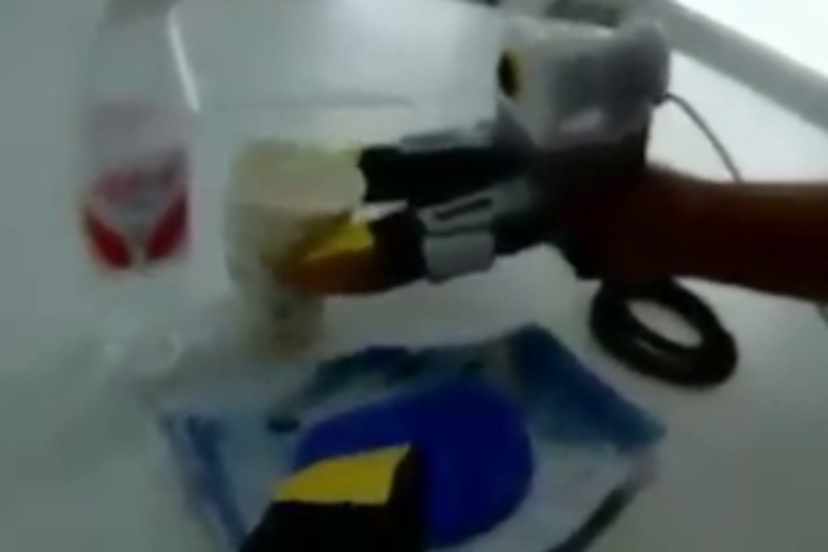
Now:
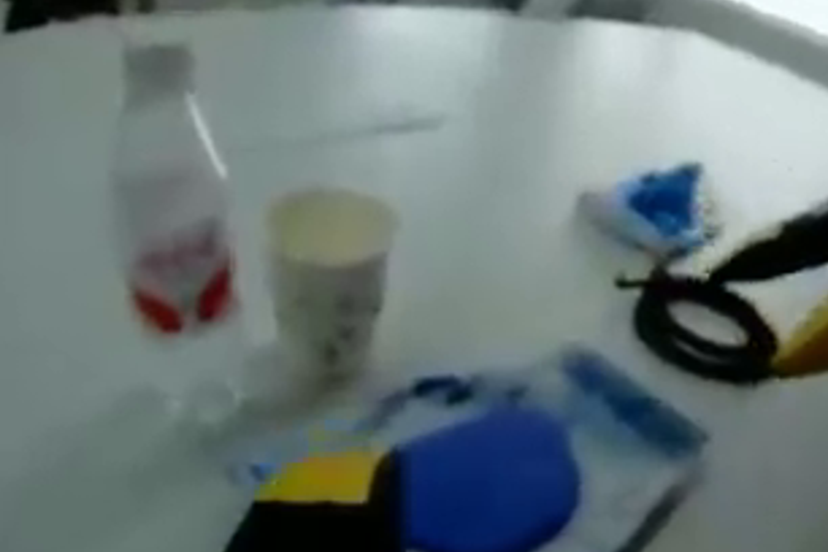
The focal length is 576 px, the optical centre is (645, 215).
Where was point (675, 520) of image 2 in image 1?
[624, 515]
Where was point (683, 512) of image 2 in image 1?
[633, 508]
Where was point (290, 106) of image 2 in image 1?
[263, 68]
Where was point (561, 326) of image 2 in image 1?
[517, 308]
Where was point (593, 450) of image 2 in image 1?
[547, 435]
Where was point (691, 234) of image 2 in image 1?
hidden
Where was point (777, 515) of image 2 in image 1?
[730, 517]
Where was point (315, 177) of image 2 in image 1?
[280, 138]
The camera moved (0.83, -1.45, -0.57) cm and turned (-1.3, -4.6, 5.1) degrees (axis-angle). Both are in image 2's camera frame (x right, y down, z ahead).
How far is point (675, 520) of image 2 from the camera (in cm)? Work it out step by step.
Same point in image 1: (624, 515)
Lens distortion: too large to triangulate
Depth by eye ≈ 25.2 cm
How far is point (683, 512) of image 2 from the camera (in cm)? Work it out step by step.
Same point in image 1: (633, 508)
Lens distortion: too large to triangulate
Depth by eye ≈ 25.7 cm
